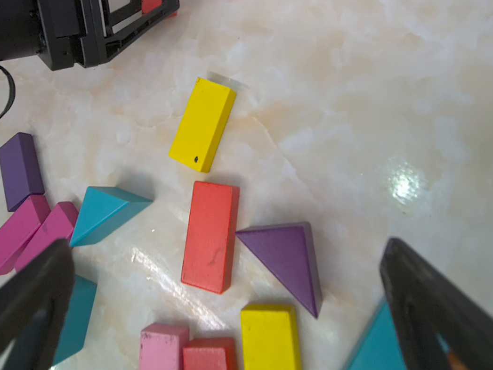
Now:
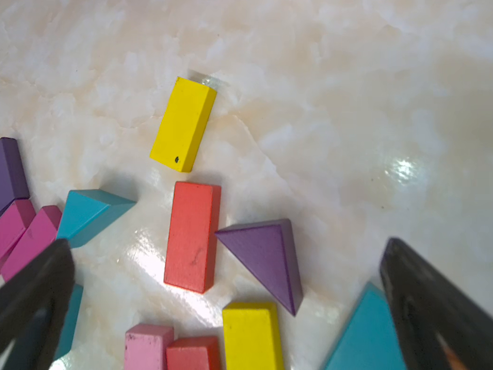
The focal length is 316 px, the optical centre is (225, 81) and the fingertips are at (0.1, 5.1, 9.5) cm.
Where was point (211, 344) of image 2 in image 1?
[229, 345]
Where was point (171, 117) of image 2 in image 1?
[190, 117]
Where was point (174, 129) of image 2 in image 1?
[193, 129]
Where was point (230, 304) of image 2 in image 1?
[248, 305]
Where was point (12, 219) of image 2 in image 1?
[27, 214]
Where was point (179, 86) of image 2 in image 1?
[199, 87]
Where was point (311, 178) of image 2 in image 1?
[331, 182]
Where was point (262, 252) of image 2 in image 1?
[283, 254]
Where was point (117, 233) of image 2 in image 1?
[133, 231]
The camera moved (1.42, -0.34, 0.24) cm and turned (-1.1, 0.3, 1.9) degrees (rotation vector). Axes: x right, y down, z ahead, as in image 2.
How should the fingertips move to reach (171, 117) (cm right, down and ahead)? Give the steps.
Match in image 1: (190, 117)
Lens distortion: small
Corrected for the turn = (190, 117) rotated by (1.1, -0.3, -1.9) degrees = (190, 112)
Shift in x = 190 − 171 = 19 px
Pixels from centre = 190 − 225 = -35 px
Depth = (focal length × move right − pixels from centre × move ahead) / shift = (316 × 1.42 − (-35) × 0.24) / 19 = (448.72 − (-8.4)) / 19 = 457.12 / 19 = 24.1 cm
Right of the camera ≈ -4.2 cm
Down from the camera ≈ 2.6 cm
From the fingertips = (right, down, depth) − fingertips = (-4.2, 2.6, 24.1) − (0.1, 5.1, 9.5) = (-4.3, -2.5, 14.6) cm
Between the fingers? no
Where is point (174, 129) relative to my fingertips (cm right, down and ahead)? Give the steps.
Match in image 1: (193, 129)
Lens distortion: small
Corrected for the turn = (193, 129) rotated by (1.1, -0.3, -1.9) degrees = (193, 124)
Shift in x = 193 − 174 = 19 px
Pixels from centre = 193 − 225 = -32 px
Depth = (focal length × move right − pixels from centre × move ahead) / shift = (316 × 1.42 − (-32) × 0.24) / 19 = (448.72 − (-7.68)) / 19 = 456.4 / 19 = 24.0 cm
Right of the camera ≈ -3.9 cm
Down from the camera ≈ 3.5 cm
From the fingertips = (right, down, depth) − fingertips = (-3.9, 3.5, 24.0) − (0.1, 5.1, 9.5) = (-4.0, -1.6, 14.5) cm
Between the fingers? no
